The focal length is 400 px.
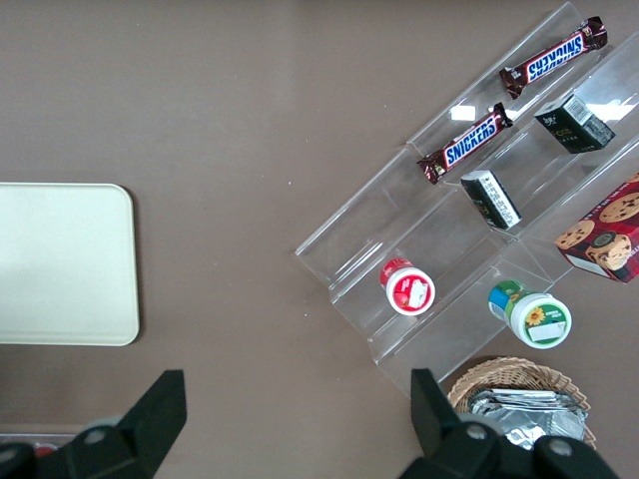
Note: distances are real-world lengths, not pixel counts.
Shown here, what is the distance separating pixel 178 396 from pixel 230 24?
1.825 ft

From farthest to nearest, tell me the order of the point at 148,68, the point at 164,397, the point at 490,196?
the point at 148,68, the point at 490,196, the point at 164,397

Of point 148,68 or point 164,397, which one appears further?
point 148,68

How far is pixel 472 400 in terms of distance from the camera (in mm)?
591

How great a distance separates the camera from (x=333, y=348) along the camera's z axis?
621 millimetres

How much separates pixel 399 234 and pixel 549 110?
242 mm

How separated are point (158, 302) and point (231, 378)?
166 mm

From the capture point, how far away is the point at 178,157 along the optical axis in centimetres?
58.4

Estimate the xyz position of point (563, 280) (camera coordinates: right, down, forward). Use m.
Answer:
(0.359, 0.067, 0.602)

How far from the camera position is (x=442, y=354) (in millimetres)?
534

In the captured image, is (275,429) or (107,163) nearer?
(107,163)

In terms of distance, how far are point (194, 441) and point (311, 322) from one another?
28.1 cm

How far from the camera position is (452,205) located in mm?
585

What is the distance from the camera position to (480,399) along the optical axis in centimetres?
58.5

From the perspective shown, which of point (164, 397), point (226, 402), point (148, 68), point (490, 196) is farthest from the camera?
point (226, 402)

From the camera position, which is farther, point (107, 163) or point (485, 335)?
point (107, 163)

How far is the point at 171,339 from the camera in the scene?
0.63 metres

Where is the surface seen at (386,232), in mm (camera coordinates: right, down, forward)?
(91, -7, 589)

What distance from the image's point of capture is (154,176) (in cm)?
58.9

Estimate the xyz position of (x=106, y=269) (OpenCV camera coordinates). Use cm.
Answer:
(-33.6, 5.1, 61.0)

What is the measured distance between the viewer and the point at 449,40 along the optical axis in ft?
1.82

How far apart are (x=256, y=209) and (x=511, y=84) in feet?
1.27

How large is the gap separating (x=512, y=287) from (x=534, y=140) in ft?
0.85
